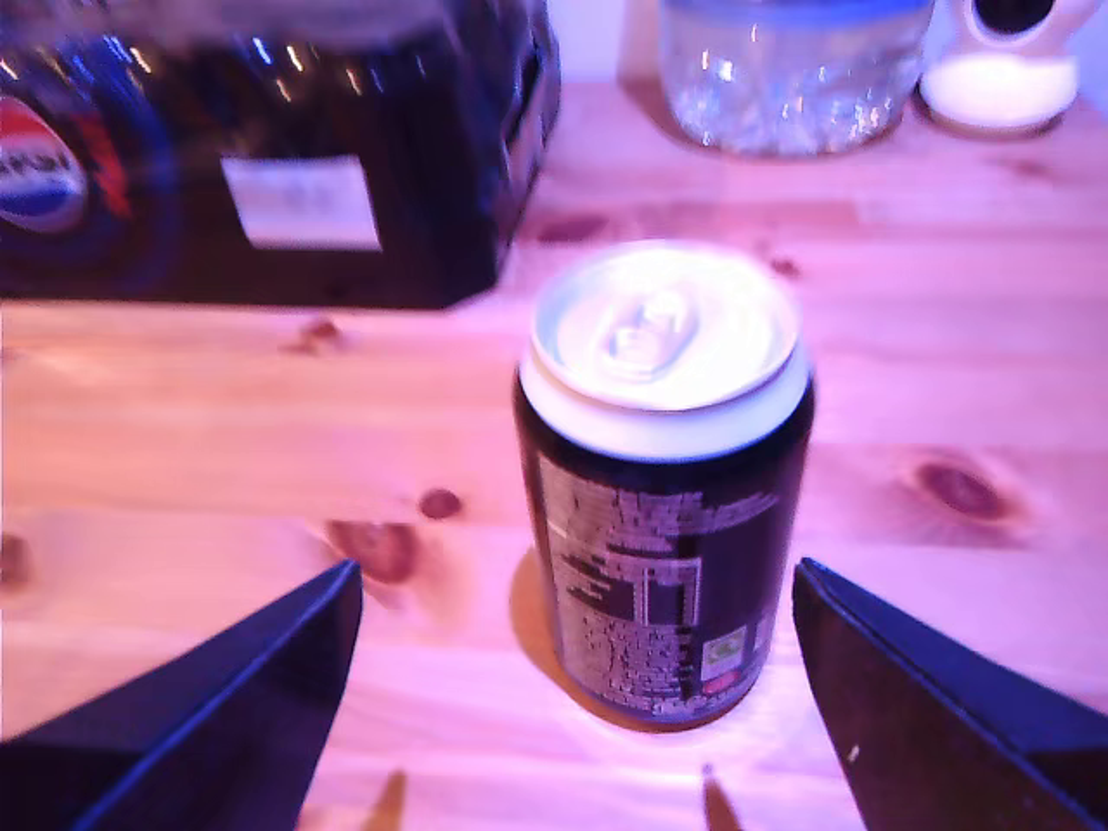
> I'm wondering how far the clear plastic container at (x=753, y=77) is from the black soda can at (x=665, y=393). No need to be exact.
approximately 343 millimetres
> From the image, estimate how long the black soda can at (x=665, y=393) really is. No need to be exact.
approximately 117 millimetres
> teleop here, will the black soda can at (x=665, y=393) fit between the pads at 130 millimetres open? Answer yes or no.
yes
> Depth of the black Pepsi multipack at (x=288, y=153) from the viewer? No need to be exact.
approximately 319 millimetres
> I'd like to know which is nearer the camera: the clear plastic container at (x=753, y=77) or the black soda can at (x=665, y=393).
the black soda can
